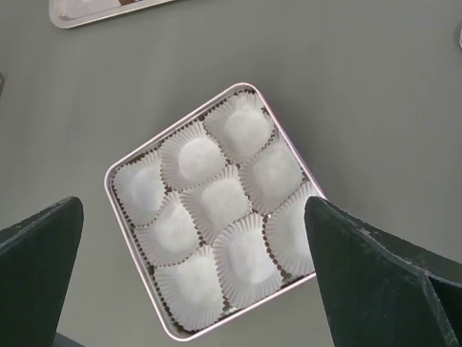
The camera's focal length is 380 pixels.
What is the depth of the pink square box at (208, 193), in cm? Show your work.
Real size ≈ 18.6 cm
Edges: (172, 125), (265, 302)
Size in pixels = √((265 - 172)² + (302 - 125)²) = 200 px
Depth = focal length × real size / size in pixels = 380 × 18.6 / 200 = 35.3 cm
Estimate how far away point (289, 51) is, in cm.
40.0
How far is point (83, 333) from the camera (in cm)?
41.9
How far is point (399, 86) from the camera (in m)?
0.357
